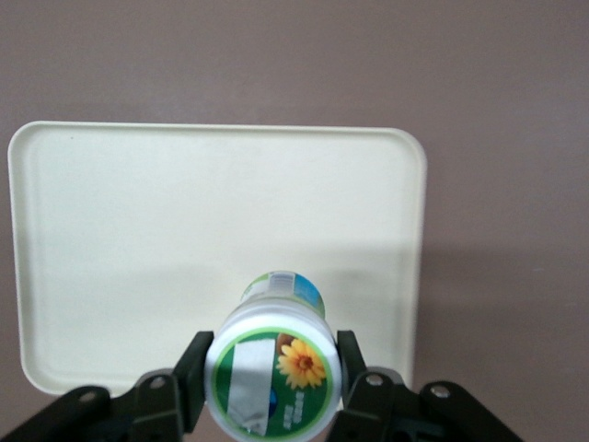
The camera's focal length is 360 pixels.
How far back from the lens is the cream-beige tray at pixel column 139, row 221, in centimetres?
34.2 cm
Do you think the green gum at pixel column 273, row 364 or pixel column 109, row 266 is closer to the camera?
the green gum at pixel column 273, row 364
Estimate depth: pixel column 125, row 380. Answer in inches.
14.2 in
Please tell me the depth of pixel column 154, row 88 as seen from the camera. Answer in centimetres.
32.9 cm
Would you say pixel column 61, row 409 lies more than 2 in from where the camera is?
yes
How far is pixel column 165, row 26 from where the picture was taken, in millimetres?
323 mm
